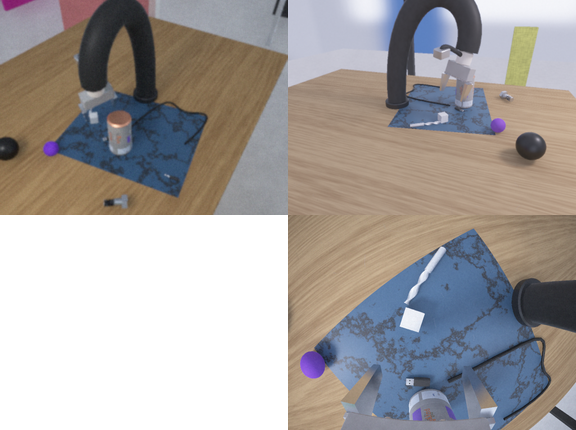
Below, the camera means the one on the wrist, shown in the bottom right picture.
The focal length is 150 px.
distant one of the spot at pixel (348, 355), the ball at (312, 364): the spot at pixel (348, 355)
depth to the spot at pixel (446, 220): 20 cm
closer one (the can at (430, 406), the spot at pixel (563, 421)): the can at (430, 406)
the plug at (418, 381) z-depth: 21 cm
